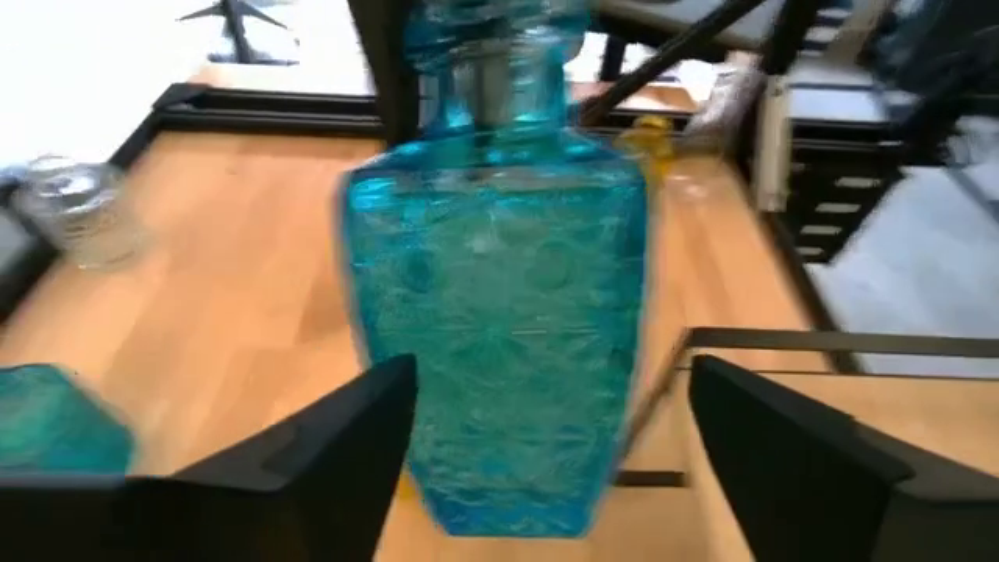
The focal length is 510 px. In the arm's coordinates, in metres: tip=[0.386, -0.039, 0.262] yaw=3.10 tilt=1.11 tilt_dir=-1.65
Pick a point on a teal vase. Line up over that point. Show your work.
Teal vase: at (494, 209)
Where the gripper would land: (545, 398)
Offset right in the image: about -0.014 m
Offset up in the image: about 0.018 m
Image right, in the arm's axes = (cos(yaw), sin(yaw)) = (cos(3.10), sin(3.10)) = (-0.999, 0.042)
Image up, in the arm's axes = (-sin(yaw), cos(yaw)) = (-0.042, -0.999)
Move = offset right * image right + offset up * image up = -0.014 * (-0.999, 0.042) + 0.018 * (-0.042, -0.999) = (0.013, -0.019) m
New position = tip + move = (0.386, -0.039) + (0.013, -0.019) = (0.399, -0.058) m
Length of the move = sqrt(0.013^2 + (-0.019)^2) = 0.023 m
Already lined up (within 0.02 m)? 0.023 >= 0.02, so no
